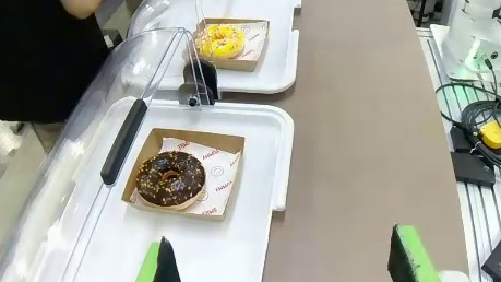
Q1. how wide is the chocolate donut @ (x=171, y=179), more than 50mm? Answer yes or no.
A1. yes

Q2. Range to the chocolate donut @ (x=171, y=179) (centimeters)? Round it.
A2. 51cm

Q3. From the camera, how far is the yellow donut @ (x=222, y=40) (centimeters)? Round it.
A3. 72cm

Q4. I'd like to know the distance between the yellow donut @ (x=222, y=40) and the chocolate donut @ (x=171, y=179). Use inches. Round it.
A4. 12in

